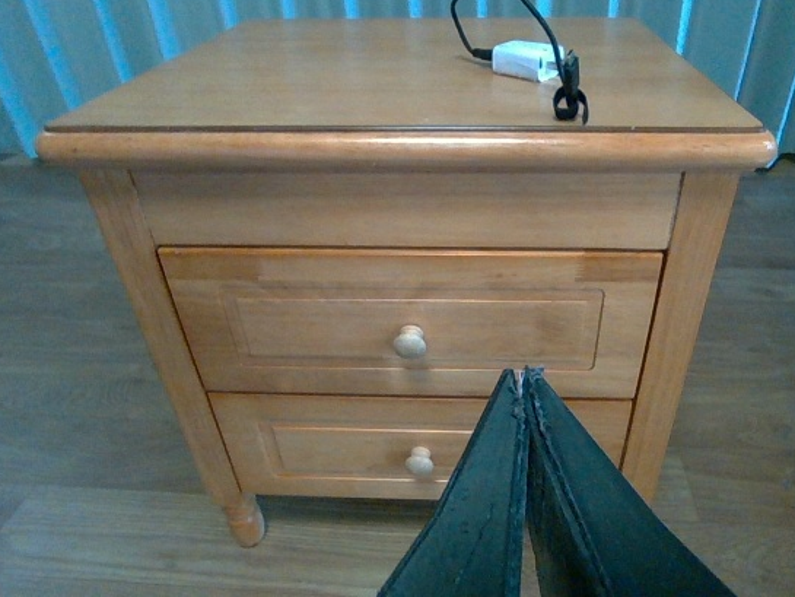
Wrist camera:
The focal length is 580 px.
Based on the photo, the length of the drawer at 277,320 is estimated at 37 centimetres.
Relative to the camera, the drawer at 277,320 sits at a depth of 46 centimetres.
